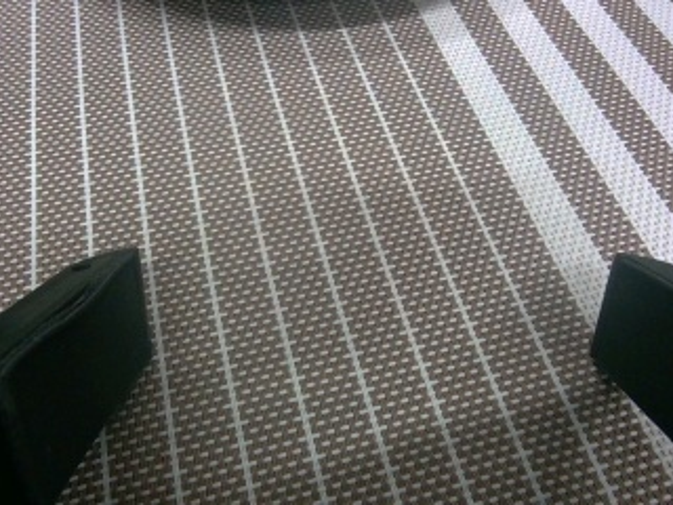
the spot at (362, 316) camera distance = 9.9 centimetres
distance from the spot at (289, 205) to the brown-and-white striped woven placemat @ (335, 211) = 1.1 centimetres
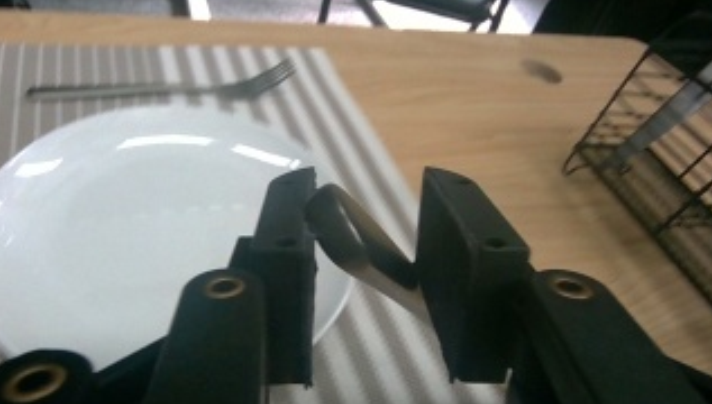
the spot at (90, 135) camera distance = 29.0 centimetres
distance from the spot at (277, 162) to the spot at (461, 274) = 25.7 centimetres
